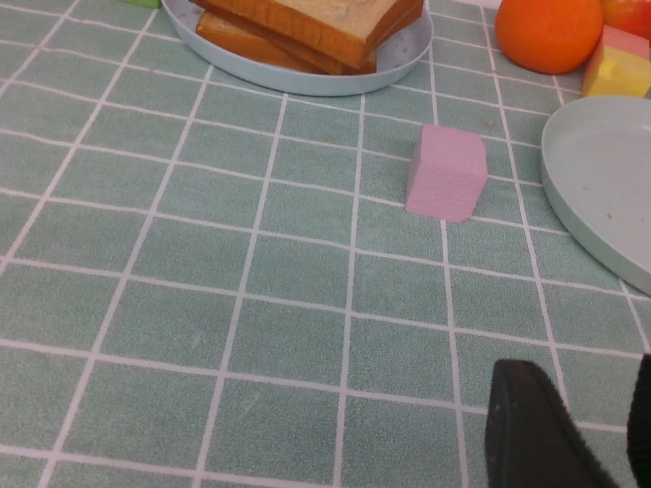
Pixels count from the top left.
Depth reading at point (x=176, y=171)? 31.2cm
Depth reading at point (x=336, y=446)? 22.2cm
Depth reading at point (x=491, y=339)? 27.1cm
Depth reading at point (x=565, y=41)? 43.0cm
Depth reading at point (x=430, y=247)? 30.6cm
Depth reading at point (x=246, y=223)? 29.5cm
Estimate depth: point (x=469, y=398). 24.7cm
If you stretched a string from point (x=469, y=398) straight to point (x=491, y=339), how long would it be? 3.5cm
